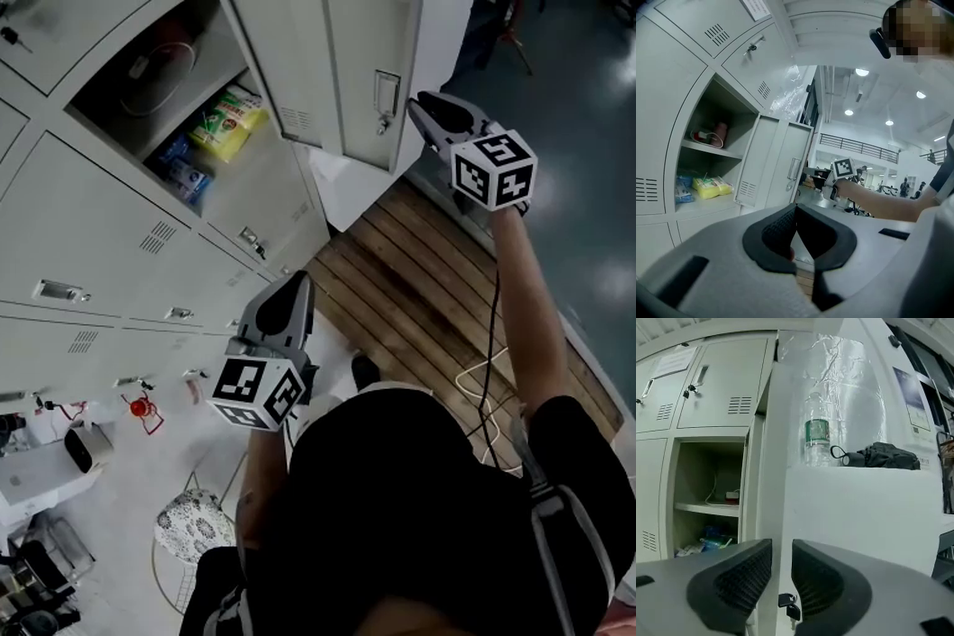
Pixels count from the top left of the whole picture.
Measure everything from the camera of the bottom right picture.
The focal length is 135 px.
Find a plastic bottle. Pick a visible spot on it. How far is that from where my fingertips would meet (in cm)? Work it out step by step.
Where the fingertips would meet: at (774, 539), depth ~ 10.7 cm
Plastic bottle: at (816, 439), depth ~ 30.9 cm
Ahead = object depth - fingertip depth = 30.9 - 10.7 = 20.2 cm
Right of the fingertips ~ 8.6 cm
Down from the fingertips ~ -13.6 cm
Straight-line distance = sqrt(ahead**2 + right**2 + down**2) = sqrt(20.2**2 + 8.6**2 + (-13.6)**2) = 25.8 cm
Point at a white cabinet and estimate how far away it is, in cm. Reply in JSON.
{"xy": [857, 518], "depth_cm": 26.7}
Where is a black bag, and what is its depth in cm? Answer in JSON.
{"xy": [879, 456], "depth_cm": 31.2}
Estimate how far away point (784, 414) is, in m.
0.124
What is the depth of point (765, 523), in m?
0.114
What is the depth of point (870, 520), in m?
0.266
